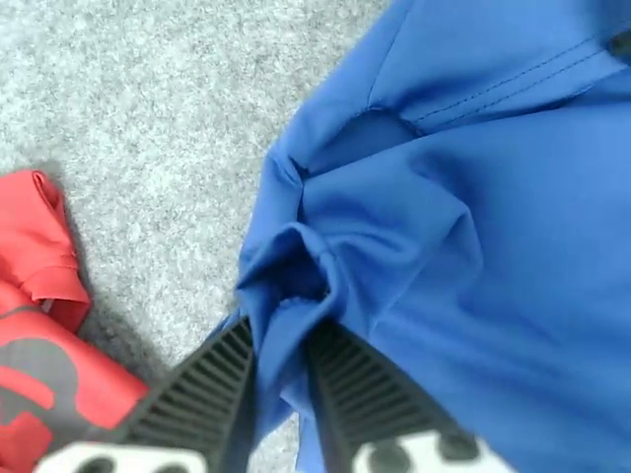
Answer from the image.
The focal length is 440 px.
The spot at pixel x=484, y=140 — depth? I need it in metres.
Looks like 0.167 m.
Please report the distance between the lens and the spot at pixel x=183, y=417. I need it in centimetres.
I'd estimate 8.6 cm.
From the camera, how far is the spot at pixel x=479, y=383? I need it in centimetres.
17.4 cm from the camera.
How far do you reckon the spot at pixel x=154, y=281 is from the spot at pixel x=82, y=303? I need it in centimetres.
They're about 3.3 cm apart.
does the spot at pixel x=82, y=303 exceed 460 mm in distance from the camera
no
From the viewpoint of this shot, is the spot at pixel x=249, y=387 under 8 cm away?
no
